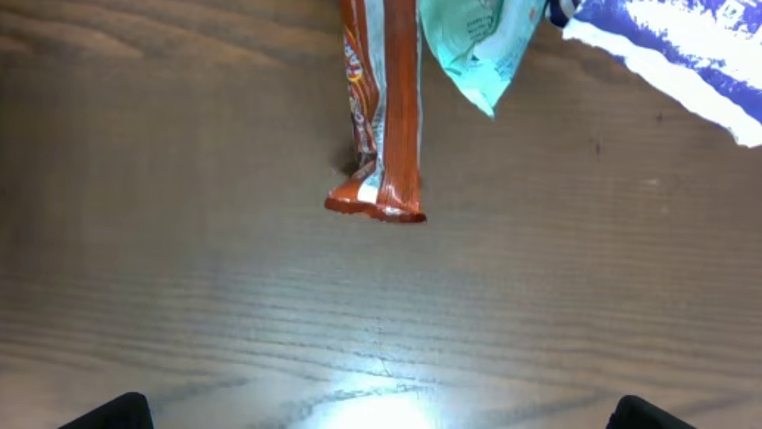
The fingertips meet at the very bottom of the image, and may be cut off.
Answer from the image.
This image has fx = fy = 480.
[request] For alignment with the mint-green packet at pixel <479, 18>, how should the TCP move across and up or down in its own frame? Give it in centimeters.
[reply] Move 4.7 cm to the right and 7.3 cm up.
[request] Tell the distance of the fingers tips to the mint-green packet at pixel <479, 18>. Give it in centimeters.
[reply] 19.3 cm away.
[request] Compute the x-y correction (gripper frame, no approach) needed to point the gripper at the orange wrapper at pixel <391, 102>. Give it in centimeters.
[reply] To line the gripper up with the orange wrapper at pixel <391, 102> in its own frame, it should move 0.7 cm to the right and 3.8 cm up.
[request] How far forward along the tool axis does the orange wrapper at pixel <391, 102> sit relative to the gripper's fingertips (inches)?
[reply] 6.1 in.
